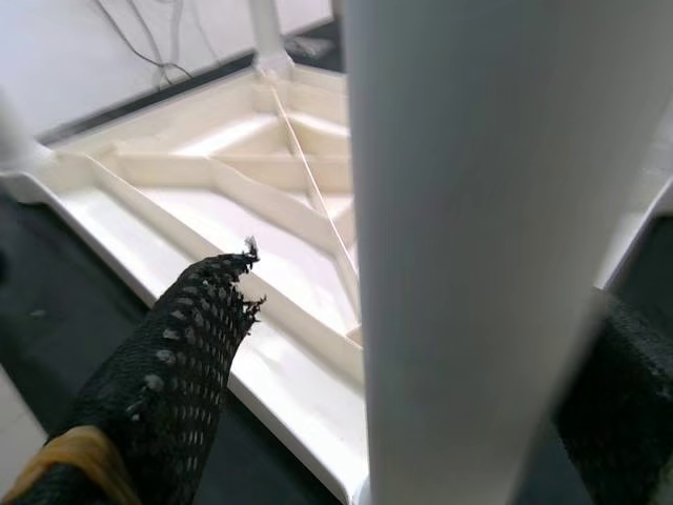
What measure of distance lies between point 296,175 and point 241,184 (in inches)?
1.77

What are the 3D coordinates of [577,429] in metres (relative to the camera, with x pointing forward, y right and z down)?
(0.071, 0.040, 0.030)

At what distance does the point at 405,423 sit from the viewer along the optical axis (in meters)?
0.068

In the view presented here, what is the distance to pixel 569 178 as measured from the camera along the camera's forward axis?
0.152ft

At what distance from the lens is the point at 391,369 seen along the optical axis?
63 millimetres

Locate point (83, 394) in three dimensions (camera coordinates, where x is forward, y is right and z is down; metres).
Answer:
(0.059, -0.035, 0.020)

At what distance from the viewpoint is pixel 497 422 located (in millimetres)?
66

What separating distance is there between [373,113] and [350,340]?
0.162 m

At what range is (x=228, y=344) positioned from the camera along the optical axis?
0.081 metres

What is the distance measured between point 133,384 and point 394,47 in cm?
5.3

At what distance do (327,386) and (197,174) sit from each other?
0.770 ft

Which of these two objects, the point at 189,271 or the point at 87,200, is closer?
the point at 189,271

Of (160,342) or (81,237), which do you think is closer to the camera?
(160,342)

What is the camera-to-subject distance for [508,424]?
0.067 metres

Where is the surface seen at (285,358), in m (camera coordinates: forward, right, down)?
(0.213, -0.025, 0.055)

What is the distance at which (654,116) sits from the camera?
46 mm

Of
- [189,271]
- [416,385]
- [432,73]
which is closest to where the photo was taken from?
[432,73]

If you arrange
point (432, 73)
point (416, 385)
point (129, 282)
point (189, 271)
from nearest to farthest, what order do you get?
point (432, 73) → point (416, 385) → point (189, 271) → point (129, 282)

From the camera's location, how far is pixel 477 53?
0.131ft

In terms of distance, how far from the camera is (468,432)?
67 millimetres

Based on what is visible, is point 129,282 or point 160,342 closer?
point 160,342

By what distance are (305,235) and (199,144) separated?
0.671 feet
